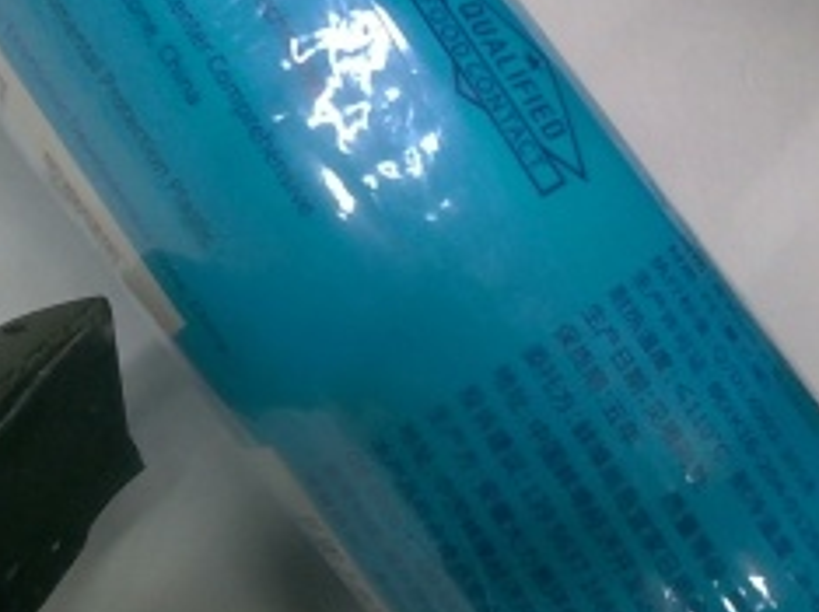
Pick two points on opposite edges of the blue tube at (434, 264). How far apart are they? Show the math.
Real size ≈ 4.7 cm
Edges: (238, 414), (608, 133)
Size in the image = √((608 − 238)² + (414 − 133)²) = 465 px
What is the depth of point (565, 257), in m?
0.070
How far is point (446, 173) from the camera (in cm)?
6.9
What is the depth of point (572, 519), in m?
0.069
